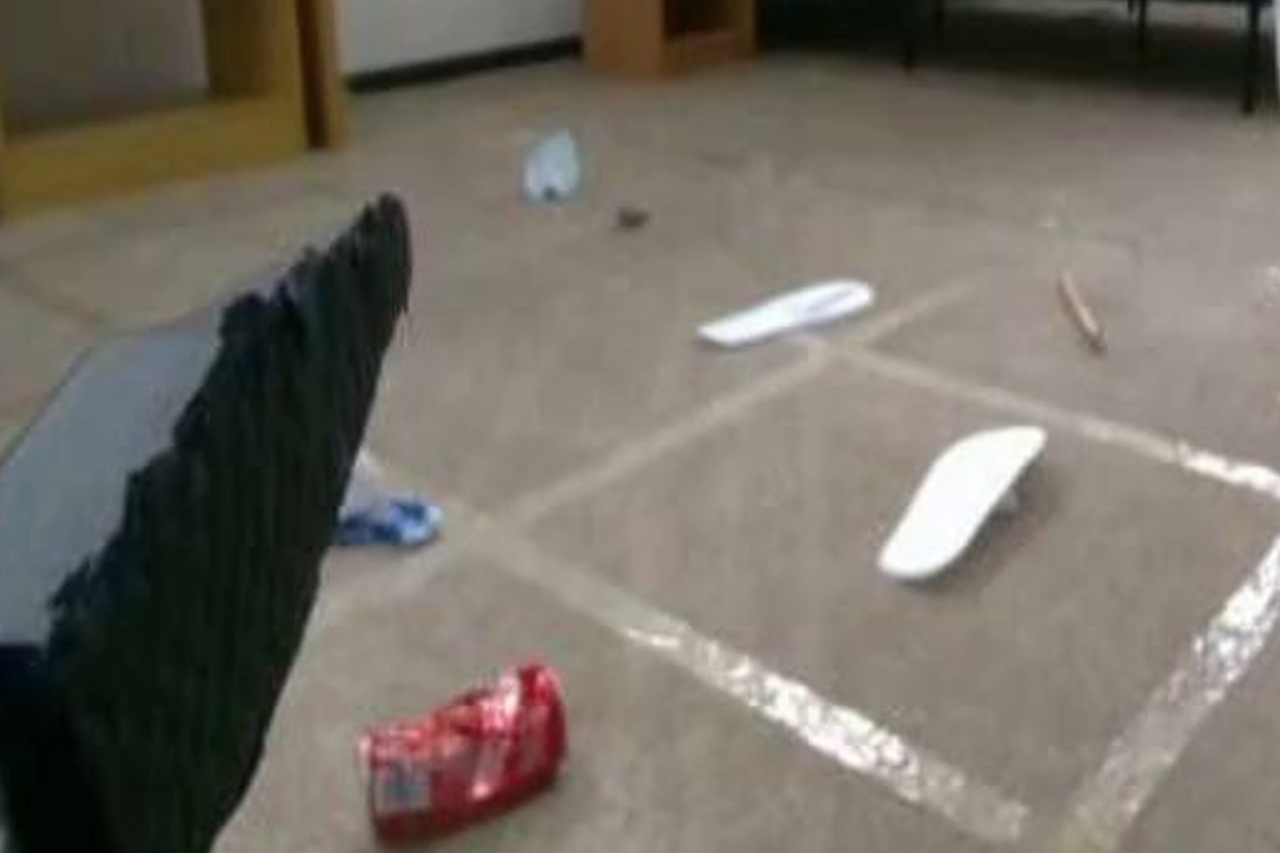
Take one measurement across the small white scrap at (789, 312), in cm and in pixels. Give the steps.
True span: about 24.5 cm
Opposite edges: (702, 337), (871, 290)
Span in pixels = sqrt((871 - 702)^2 + (337 - 290)^2) = 175 px
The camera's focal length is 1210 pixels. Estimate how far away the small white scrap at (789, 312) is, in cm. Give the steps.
Depth = focal length * true span / span in pixels = 1210 * 24.5 / 175 = 169.4 cm
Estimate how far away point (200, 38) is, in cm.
279.6
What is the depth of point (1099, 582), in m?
1.033
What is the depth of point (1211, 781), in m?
0.810
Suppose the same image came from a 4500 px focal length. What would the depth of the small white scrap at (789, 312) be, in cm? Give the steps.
Depth = focal length * true span / span in pixels = 4500 * 24.5 / 175 = 630.0 cm
